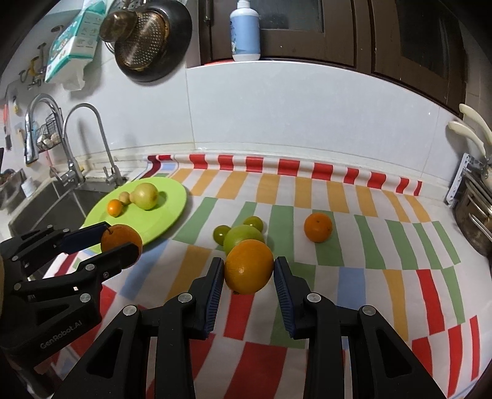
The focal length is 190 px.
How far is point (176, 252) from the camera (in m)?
0.249
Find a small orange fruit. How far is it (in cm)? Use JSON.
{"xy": [318, 226], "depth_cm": 24.1}
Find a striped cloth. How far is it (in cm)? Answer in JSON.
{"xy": [397, 252], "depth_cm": 22.6}
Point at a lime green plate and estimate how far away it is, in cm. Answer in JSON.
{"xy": [151, 223], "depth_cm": 28.9}
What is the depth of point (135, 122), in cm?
41.6
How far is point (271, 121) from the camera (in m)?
0.362
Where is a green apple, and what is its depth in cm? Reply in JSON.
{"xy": [240, 233], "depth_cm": 21.5}
